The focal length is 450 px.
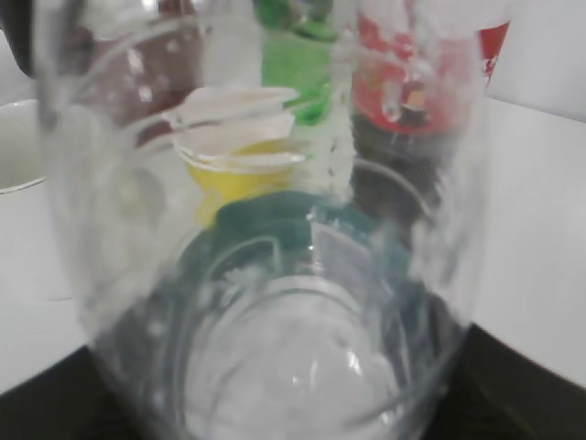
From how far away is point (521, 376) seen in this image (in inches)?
2.74

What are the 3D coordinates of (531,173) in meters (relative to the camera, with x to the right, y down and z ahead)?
(0.200, -0.025, 0.384)

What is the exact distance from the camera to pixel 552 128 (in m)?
0.416

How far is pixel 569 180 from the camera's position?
1.227 ft

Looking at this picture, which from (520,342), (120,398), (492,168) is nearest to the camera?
(120,398)

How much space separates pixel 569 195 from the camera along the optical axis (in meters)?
0.363

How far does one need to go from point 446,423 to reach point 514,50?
1.385 feet

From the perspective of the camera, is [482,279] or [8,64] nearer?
[482,279]

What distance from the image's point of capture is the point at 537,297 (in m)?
0.306

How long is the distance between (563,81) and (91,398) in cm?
46.0

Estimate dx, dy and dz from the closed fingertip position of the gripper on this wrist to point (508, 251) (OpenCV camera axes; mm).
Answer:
(159, 10, 213)

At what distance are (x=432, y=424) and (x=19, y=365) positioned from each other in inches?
11.15

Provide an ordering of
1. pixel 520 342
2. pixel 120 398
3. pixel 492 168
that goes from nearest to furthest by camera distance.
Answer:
pixel 120 398 < pixel 520 342 < pixel 492 168

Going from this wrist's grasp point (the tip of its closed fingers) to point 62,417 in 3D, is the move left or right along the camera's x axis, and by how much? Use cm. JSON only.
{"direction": "left", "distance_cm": 2.9}

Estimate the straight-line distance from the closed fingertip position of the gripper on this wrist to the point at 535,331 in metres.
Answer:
0.235

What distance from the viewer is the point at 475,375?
7.0 centimetres

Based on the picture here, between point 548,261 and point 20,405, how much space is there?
34.2 cm

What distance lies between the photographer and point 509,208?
0.362m

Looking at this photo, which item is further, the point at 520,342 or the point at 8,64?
the point at 8,64

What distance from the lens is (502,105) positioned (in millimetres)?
446

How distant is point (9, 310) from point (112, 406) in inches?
11.73

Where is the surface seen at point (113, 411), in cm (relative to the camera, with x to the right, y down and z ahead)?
(-2.5, 2.8, 6.1)

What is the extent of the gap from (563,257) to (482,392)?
30.8cm

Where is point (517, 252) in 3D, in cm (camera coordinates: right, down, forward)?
(16.4, 3.6, 33.3)

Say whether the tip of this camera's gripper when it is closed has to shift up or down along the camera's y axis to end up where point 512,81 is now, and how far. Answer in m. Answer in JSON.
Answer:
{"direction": "up", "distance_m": 0.142}

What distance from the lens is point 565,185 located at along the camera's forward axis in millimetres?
370

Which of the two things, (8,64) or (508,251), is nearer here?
(508,251)
